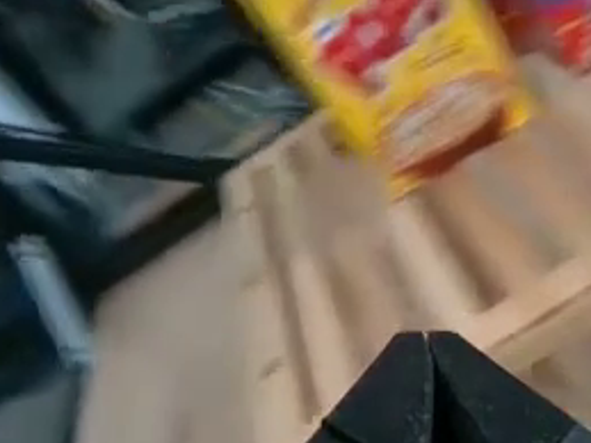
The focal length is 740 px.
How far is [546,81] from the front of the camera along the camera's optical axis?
0.346 m

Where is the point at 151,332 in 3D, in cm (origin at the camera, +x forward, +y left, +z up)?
(75.2, 14.1, -11.1)

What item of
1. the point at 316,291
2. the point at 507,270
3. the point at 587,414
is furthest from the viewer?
the point at 587,414

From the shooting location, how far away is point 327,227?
1.211ft

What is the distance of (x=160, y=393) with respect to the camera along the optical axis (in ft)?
2.170

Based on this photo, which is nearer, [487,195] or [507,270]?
[507,270]

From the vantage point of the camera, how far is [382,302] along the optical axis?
303 millimetres

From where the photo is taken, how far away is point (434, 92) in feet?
1.035

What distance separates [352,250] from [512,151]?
85 mm

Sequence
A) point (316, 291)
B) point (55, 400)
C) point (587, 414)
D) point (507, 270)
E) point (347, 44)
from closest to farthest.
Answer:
point (507, 270) → point (347, 44) → point (316, 291) → point (587, 414) → point (55, 400)

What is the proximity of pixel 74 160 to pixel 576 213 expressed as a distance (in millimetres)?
635

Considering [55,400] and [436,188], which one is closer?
[436,188]

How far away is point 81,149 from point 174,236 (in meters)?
0.145

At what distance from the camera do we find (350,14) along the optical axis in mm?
294

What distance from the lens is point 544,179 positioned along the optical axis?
0.297 meters

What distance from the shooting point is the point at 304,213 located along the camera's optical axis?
1.282 feet

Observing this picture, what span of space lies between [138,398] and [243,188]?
0.306m

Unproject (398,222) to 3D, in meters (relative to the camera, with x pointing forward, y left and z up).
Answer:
(0.337, -0.048, -0.001)

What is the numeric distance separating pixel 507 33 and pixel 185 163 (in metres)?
0.526

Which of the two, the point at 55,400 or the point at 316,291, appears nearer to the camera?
the point at 316,291

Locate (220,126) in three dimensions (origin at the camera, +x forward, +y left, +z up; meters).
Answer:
(1.037, 0.101, 0.130)

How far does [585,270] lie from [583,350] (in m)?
0.203

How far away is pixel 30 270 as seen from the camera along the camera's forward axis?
82.4cm
